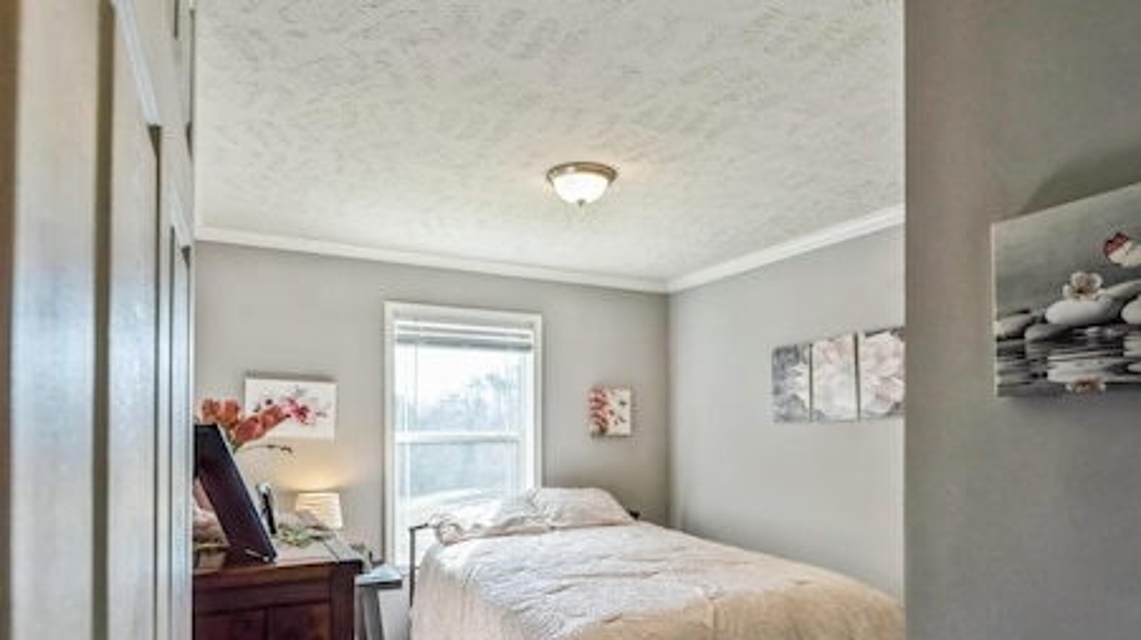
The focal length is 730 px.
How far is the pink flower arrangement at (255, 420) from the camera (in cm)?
164.6
